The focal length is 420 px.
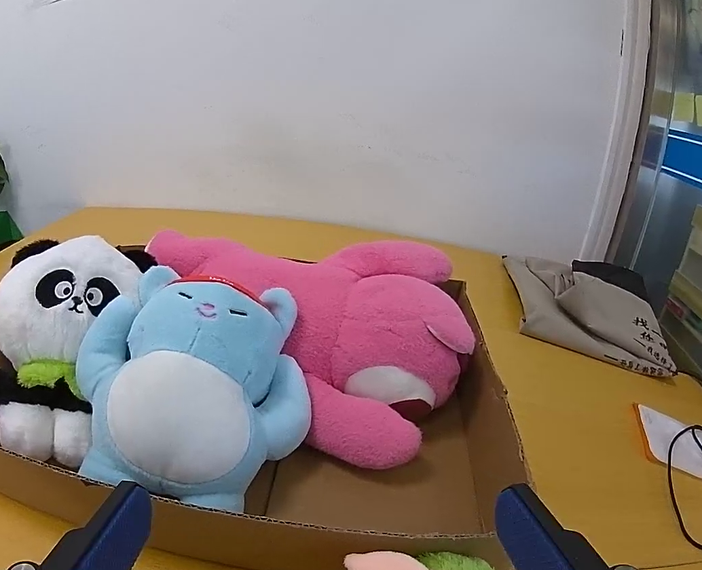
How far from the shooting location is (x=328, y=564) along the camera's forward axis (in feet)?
0.67

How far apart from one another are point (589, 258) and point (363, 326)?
0.83 m

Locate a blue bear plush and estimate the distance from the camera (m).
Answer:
(186, 398), 0.227 m

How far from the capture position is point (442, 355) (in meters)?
0.33

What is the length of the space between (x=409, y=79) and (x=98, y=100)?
2.436ft

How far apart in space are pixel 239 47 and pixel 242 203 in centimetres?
37.7

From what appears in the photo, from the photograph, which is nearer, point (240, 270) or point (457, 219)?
point (240, 270)

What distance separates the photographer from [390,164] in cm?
88.9

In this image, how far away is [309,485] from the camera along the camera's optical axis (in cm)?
28.8

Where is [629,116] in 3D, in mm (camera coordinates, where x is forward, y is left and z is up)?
(762, -645, 429)

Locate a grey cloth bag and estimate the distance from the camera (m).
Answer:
(586,302), 0.598 m

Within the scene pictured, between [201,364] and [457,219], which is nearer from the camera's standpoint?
[201,364]

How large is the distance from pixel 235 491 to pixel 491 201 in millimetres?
841

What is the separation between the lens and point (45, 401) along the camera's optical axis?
0.24 m

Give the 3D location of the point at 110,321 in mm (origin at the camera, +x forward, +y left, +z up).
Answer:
(266, 174, -20)

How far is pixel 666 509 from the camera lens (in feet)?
0.95

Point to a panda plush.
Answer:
(58, 310)

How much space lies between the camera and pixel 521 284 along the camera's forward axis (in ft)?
2.26

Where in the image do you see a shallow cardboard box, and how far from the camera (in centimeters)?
(303,539), 18.8 centimeters

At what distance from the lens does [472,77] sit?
2.595 ft

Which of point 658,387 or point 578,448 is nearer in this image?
point 578,448
